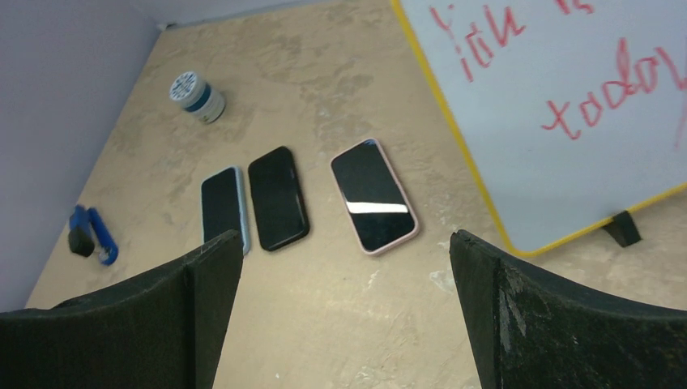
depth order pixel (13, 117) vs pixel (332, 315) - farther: Pixel (13, 117).
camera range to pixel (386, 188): 43.3 centimetres.
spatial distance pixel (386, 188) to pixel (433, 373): 20.9 centimetres.
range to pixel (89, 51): 74.2 centimetres.
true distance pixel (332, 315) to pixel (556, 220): 25.8 centimetres.
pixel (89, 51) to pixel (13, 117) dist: 20.4 centimetres.
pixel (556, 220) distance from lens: 31.6 centimetres.
